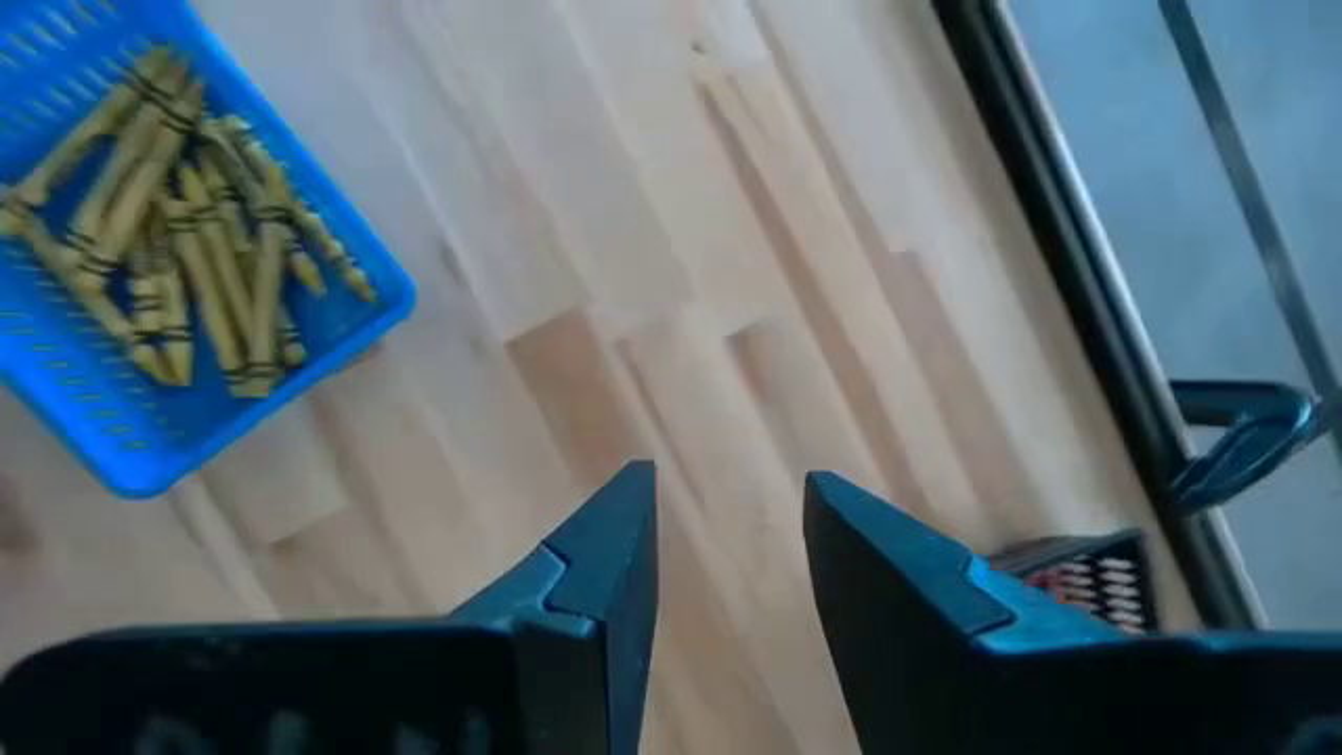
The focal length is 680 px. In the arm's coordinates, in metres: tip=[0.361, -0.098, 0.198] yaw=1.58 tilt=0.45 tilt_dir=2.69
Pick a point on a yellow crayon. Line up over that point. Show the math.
Yellow crayon: pixel (179, 223)
Spot straight below the gripper: (611, 436)
Gap right in the picture ≈ -0.169 m
Gap up in the picture ≈ 0.084 m
Picture right, in the arm's axes = (cos(yaw), sin(yaw)) = (cos(1.58), sin(1.58)) = (-0.009, 1.000)
Picture up, in the arm's axes = (-sin(yaw), cos(yaw)) = (-1.000, -0.009)
Move = gap right * picture right + gap up * picture up = -0.169 * (-0.009, 1.000) + 0.084 * (-1.000, -0.009) = (-0.082, -0.170) m
Target = tip + move = (0.361, -0.098) + (-0.082, -0.170) = (0.279, -0.268) m
Distance to move = sqrt((-0.082)^2 + (-0.170)^2) = 0.189 m
Lined up to begin with (within 0.02 m)? 0.189 >= 0.02, so no
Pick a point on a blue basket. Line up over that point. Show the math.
Blue basket: pixel (147, 430)
Spot straight below the gripper: (611, 436)
Gap right in the picture ≈ -0.174 m
Gap up in the picture ≈ 0.005 m
Picture right, in the arm's axes = (cos(yaw), sin(yaw)) = (cos(1.58), sin(1.58)) = (-0.009, 1.000)
Picture up, in the arm's axes = (-sin(yaw), cos(yaw)) = (-1.000, -0.009)
Move = gap right * picture right + gap up * picture up = -0.174 * (-0.009, 1.000) + 0.005 * (-1.000, -0.009) = (-0.003, -0.174) m
Target = tip + move = (0.361, -0.098) + (-0.003, -0.174) = (0.358, -0.272) m
Distance to move = sqrt((-0.003)^2 + (-0.174)^2) = 0.174 m
Lined up to begin with (within 0.02 m)? 0.174 >= 0.02, so no
